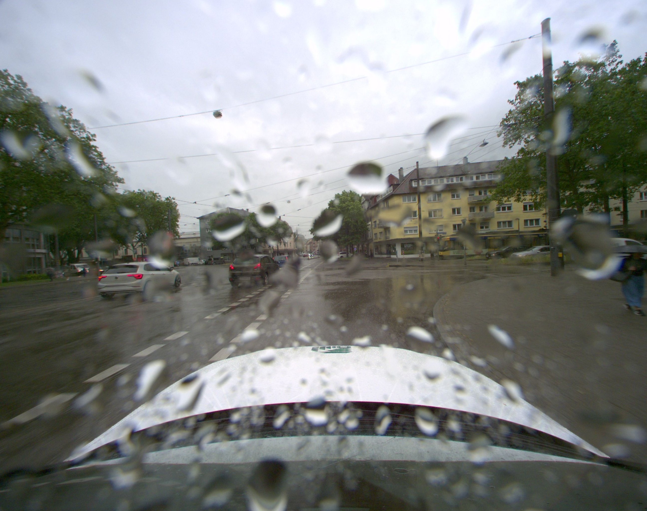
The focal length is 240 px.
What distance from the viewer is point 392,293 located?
9006 mm

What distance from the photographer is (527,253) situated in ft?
72.4

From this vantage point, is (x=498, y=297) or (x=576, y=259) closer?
(x=498, y=297)

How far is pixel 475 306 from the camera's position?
617cm

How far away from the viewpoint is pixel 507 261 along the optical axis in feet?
66.0

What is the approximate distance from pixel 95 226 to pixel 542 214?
89674 mm

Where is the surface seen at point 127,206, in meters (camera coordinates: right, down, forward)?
(-43.65, -10.11, 52.72)

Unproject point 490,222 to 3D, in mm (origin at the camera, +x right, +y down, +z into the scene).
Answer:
(27150, -5217, 40546)

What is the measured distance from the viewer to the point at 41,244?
126ft

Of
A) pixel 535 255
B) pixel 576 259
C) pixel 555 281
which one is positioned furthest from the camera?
pixel 535 255

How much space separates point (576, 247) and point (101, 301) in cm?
2574

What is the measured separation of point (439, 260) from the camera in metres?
29.7

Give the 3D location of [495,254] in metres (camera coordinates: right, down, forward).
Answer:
(17.30, 0.07, 25.06)

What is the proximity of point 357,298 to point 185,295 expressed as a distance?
22.9ft

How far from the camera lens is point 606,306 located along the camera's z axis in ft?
19.5

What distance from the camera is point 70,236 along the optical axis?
52817 millimetres

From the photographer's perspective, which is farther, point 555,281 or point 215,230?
point 215,230

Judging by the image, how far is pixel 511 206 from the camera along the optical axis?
41.0m

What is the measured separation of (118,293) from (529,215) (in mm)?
51418

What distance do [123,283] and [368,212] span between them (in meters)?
54.5

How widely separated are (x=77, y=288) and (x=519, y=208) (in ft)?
169

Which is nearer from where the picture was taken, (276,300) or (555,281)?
(276,300)

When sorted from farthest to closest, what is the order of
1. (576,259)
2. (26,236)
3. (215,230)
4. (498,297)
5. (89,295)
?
(215,230) > (26,236) > (576,259) > (89,295) > (498,297)
